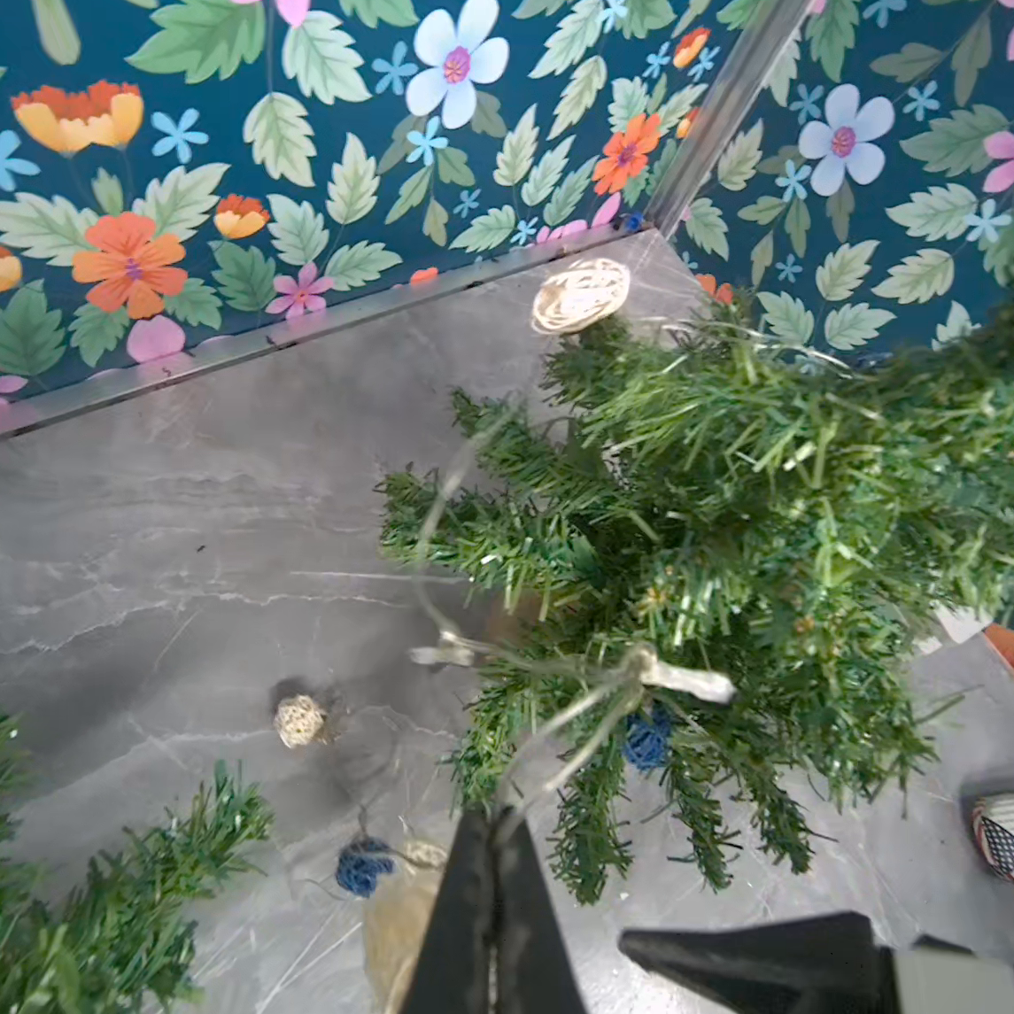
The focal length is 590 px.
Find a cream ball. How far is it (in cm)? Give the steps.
Pixel: (583, 295)
Edges: (531, 319), (630, 269)
Size in the image = √((630 - 531)² + (319 - 269)²) = 111 px
Physical size ≈ 3.9 cm
Depth = focal length · physical size / size in the image = 590 · 3.9 / 111 = 20.7 cm
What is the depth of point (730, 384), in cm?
18.4
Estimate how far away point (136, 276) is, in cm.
42.6
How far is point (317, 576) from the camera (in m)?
0.439
